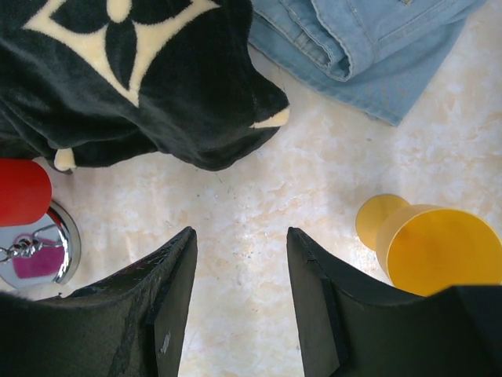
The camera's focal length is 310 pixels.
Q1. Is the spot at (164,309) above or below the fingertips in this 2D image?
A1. below

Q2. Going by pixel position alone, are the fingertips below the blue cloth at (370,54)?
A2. yes

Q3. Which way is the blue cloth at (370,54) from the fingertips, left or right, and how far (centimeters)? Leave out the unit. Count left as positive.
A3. -14.2

